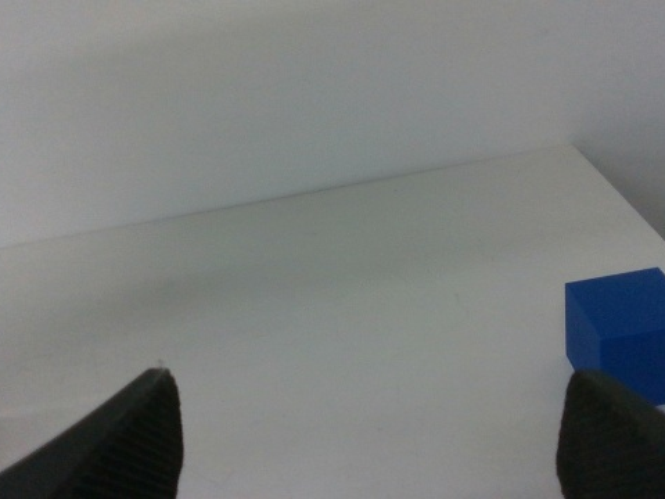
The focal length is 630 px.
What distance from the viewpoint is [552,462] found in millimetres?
309

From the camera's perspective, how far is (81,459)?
0.082 m

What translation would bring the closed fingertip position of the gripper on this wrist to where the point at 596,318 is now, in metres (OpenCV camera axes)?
(0.119, 0.001, 0.181)

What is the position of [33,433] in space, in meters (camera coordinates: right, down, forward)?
(-0.187, 0.115, 0.398)

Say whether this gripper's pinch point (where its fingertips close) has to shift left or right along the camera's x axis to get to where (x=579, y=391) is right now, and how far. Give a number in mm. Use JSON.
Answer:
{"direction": "right", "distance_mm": 36}

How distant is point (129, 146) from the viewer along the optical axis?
0.628 metres

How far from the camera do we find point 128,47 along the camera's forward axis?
22.80 inches

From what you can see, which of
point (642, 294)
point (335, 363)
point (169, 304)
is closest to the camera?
point (642, 294)

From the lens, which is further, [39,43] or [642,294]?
[39,43]

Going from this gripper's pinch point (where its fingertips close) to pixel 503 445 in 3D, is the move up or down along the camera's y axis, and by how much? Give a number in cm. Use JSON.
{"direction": "down", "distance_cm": 6.9}

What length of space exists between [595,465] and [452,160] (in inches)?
21.60

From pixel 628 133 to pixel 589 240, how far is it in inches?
8.18

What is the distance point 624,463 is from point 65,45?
60.5 centimetres

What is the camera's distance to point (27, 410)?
0.417 metres

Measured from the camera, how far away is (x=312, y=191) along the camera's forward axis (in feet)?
2.111

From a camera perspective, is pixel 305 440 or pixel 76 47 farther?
pixel 76 47

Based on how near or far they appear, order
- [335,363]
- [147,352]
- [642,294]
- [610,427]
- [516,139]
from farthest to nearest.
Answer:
[516,139] > [147,352] > [335,363] > [642,294] > [610,427]

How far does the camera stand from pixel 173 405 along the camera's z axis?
0.112 m

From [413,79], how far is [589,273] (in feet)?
0.850

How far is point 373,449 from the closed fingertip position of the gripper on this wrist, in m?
0.229

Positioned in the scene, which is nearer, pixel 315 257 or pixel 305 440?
pixel 305 440

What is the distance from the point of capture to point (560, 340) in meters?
0.379

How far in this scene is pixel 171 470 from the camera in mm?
112

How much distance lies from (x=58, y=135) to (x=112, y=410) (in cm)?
59.3

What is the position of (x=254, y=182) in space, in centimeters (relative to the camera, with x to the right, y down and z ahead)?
(-8.1, -6.9, 64.6)

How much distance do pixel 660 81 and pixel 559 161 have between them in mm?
117

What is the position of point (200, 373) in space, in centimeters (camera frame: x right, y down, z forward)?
(-8.8, 8.2, 41.7)
